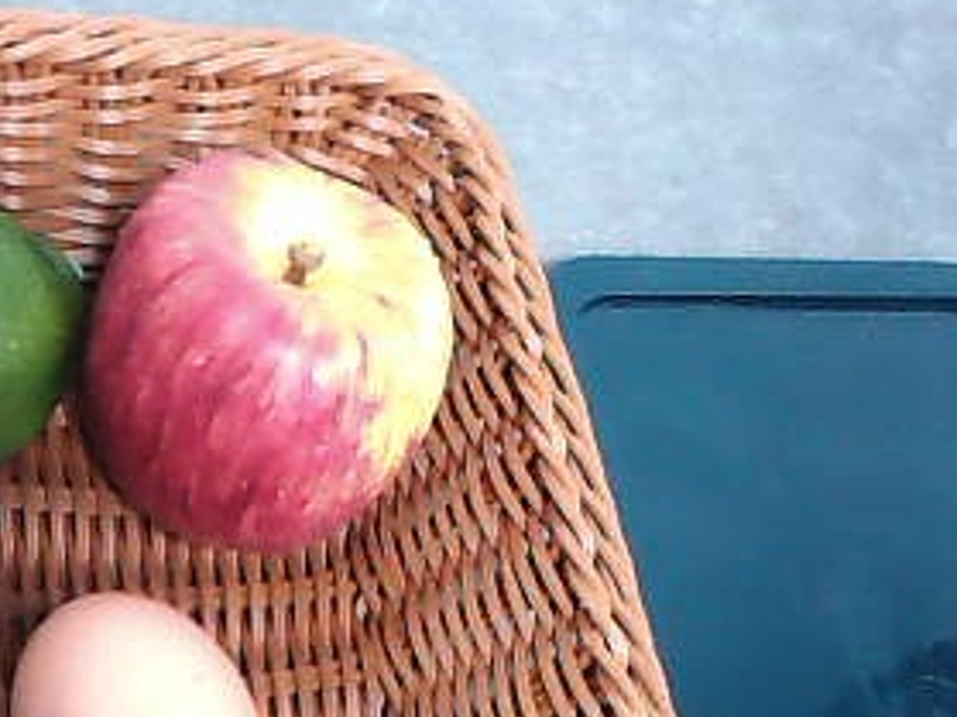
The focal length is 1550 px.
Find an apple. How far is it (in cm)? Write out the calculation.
Position in the image: (272, 310)
Edges: (191, 538), (334, 181)
Span in the image = sqrt((334 - 191)**2 + (538 - 181)**2) = 385 px
Real span ~ 7.5 cm
Distance = focal length * real span / span in the image = 1550 * 7.5 / 385 = 30.2 cm
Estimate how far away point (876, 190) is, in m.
0.464
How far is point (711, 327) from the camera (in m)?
0.417
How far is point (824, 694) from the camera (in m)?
0.376
